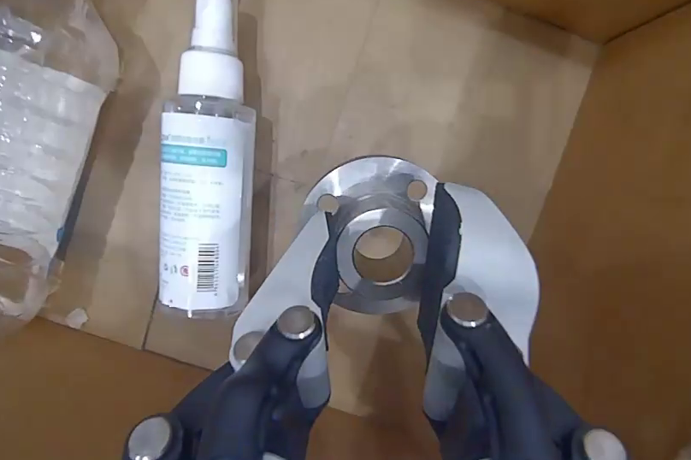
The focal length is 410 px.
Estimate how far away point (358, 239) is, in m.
0.128
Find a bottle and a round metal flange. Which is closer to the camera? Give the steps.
Bottle: at (206, 197), depth ≈ 16.5 cm
Round metal flange: at (365, 194), depth ≈ 12.9 cm
Comparison: 12.9 < 16.5
Closer: round metal flange
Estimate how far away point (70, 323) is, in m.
0.209
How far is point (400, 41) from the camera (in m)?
0.192
